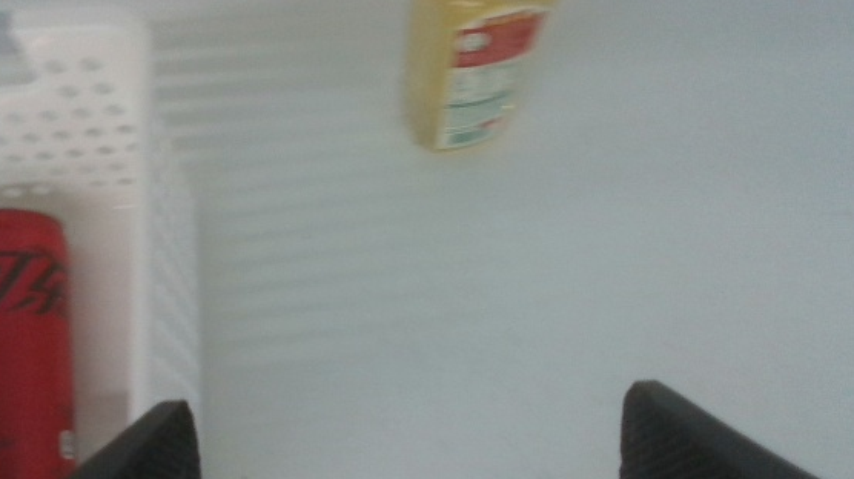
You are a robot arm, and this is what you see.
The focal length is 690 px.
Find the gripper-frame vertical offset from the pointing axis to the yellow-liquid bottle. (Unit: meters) 0.041 metres up
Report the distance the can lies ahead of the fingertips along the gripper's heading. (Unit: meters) 0.170 metres
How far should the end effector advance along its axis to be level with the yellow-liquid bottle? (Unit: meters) 0.256 metres
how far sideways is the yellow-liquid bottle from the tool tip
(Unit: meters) 0.038 metres right
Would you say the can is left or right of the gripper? left
